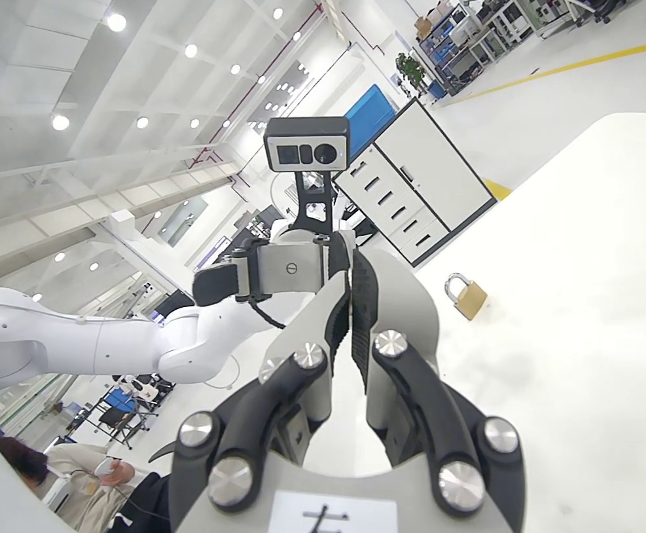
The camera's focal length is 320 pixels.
1. What depth does the camera see the spot at pixel (427,255) at?
232 centimeters.
2. From where this photo was taken, how far away is the brass padlock at (467,297)?
41 centimeters.
3. Does the spot at pixel (445,327) appear closer to the camera than the spot at pixel (592,281) in this picture? Answer yes or no.
No.
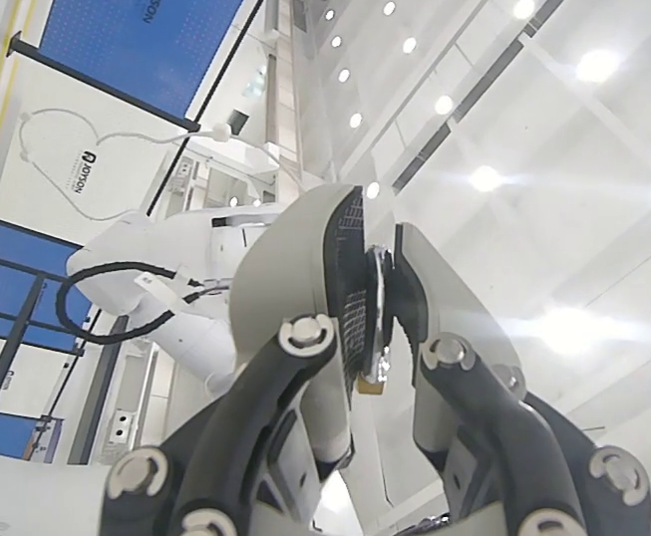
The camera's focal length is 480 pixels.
4. What depth does the camera see the spot at pixel (106,141) at?
368 centimeters.
5. From where this photo was taken, how far away is the spot at pixel (565,144)?
724 centimeters.
6. Does the spot at pixel (11,415) appear closer to the camera than the spot at pixel (27,57) in this picture? Answer yes or no.
No.
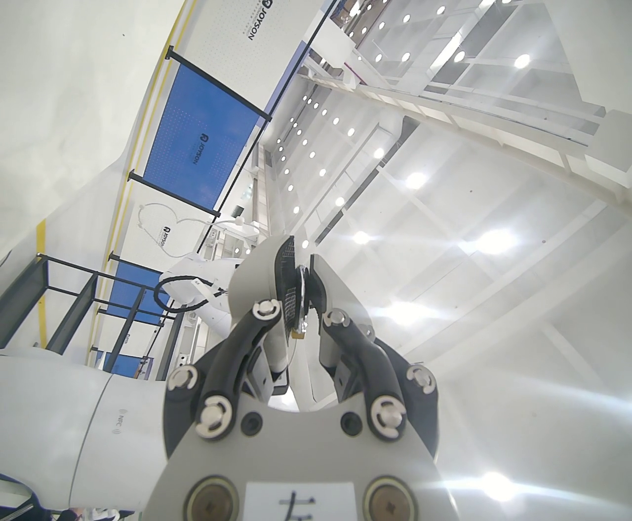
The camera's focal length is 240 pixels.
7. What depth does the camera see the spot at pixel (216,89) at?
250 centimeters.
8. From where this photo was taken, how far away is the spot at pixel (481,141)?
616 centimeters.
9. Does the spot at pixel (522,83) appear closer to the camera than the spot at pixel (59,294) in this picture? Answer yes or no.
No.
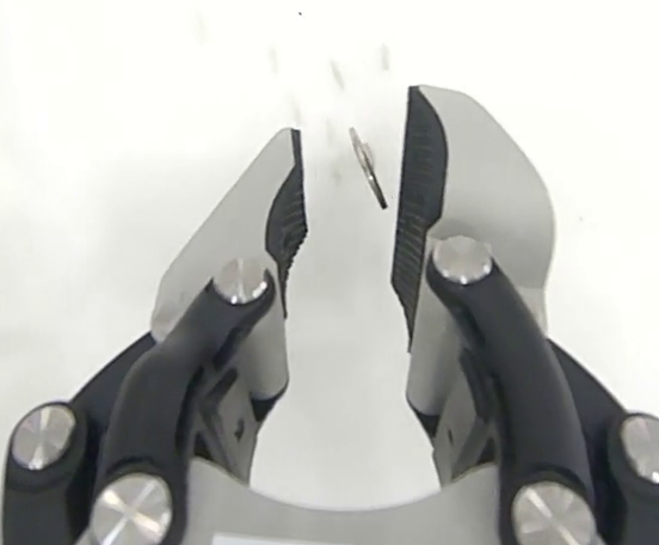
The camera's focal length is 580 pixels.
10. What depth does the camera see the thin silver key at (365,166) at?
15 centimeters.
11. From where this photo was taken, how far away is the spot at pixel (96,354)?
16 centimeters.
